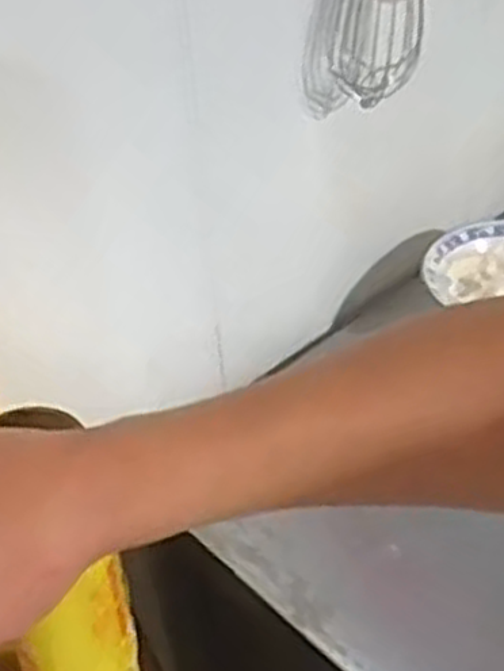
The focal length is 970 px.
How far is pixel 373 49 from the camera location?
86.3cm

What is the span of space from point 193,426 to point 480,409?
0.10m

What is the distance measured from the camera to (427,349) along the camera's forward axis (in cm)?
36.4

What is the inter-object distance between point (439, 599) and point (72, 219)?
43.3cm

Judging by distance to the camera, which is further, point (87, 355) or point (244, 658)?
point (244, 658)

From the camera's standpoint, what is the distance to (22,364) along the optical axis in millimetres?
794

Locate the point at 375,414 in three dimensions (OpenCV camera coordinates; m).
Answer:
(0.043, 0.027, 0.348)

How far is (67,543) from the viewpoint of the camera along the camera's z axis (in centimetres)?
32.0

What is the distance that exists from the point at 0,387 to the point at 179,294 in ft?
0.65

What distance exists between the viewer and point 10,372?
0.79m

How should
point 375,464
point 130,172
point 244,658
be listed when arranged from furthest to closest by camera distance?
point 244,658
point 130,172
point 375,464

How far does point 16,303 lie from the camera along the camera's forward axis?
785 millimetres

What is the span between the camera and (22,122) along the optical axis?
74.3cm

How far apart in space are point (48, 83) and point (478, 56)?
54.2cm

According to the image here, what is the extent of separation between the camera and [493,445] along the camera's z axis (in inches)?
13.97

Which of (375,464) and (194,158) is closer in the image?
(375,464)

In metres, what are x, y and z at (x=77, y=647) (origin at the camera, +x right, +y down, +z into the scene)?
(-0.135, 0.240, 0.767)

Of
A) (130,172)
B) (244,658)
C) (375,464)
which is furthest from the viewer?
(244,658)

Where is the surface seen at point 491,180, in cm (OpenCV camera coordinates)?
(30.9, -20.3, 126.8)

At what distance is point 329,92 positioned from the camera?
2.926ft

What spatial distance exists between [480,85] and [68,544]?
3.073ft

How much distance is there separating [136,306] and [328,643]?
12.71 inches
